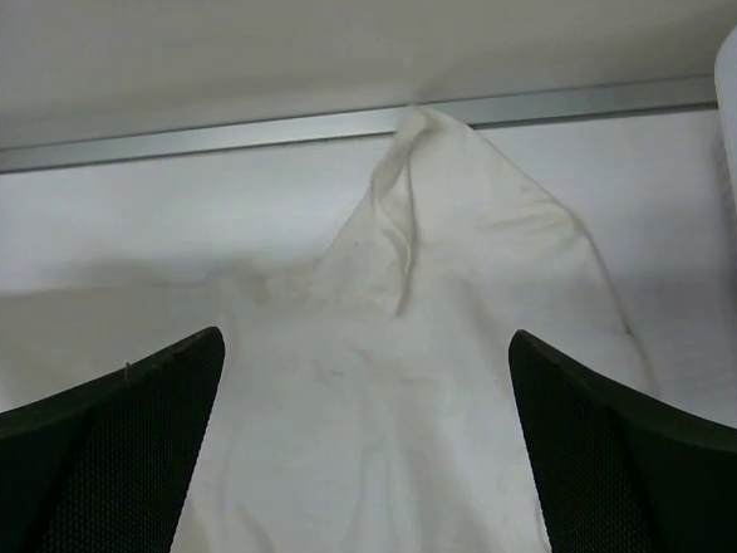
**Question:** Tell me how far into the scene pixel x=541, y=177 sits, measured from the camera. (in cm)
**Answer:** Approximately 36.9 cm.

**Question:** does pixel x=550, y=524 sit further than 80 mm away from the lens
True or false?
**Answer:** True.

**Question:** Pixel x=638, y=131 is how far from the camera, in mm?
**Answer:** Approximately 355 mm.

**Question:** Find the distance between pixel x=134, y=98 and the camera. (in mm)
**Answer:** Approximately 373 mm.

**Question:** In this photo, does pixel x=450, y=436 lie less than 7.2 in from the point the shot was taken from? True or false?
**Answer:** False.

